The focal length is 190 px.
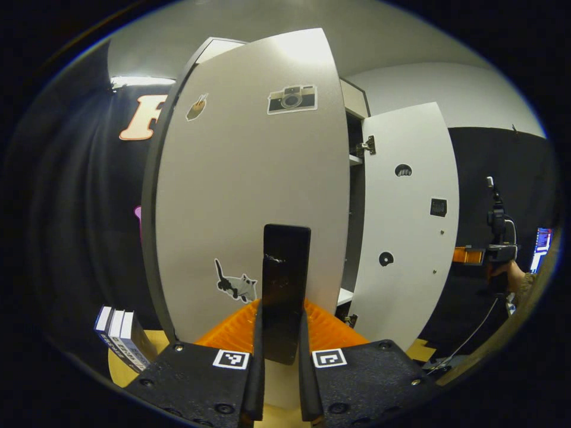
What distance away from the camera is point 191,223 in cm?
17.5

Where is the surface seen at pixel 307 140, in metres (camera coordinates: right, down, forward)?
(0.018, -0.065, 0.138)

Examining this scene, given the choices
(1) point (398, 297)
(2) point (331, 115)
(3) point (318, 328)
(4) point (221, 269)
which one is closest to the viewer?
(3) point (318, 328)

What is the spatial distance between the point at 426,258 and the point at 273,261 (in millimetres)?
400

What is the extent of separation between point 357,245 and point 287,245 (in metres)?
0.455

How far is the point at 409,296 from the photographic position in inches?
13.71

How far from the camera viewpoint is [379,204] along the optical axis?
17.37 inches

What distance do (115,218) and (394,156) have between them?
3.040ft

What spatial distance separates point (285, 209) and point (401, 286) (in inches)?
16.41

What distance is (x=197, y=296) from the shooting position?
0.587 ft

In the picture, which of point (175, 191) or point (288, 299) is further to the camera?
point (175, 191)

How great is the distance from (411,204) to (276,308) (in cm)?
40.0

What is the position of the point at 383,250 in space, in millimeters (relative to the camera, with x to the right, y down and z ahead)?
(249, 103, 426)

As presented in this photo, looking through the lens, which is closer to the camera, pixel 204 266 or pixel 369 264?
pixel 204 266

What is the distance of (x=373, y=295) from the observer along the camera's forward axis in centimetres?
43.4

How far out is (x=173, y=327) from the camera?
8.01 inches

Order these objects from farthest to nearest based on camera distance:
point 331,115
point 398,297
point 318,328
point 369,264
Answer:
point 369,264
point 398,297
point 331,115
point 318,328

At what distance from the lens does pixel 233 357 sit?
0.193 ft

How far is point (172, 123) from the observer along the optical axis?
0.184 m

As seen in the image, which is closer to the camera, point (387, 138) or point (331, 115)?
point (331, 115)

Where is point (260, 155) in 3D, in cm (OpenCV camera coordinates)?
(-2.0, -5.5, 15.0)

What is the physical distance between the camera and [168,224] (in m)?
0.187

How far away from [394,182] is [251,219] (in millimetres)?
396
